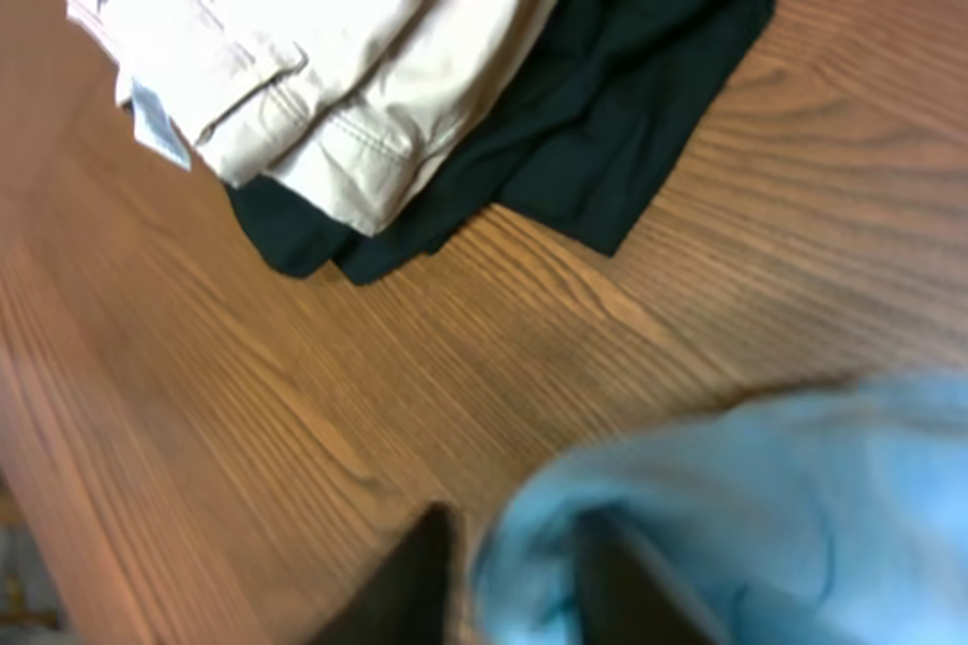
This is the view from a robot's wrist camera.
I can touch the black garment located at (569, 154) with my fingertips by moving 27mm to the right, 29mm up and 208mm forward.
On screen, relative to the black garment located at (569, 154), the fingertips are lower.
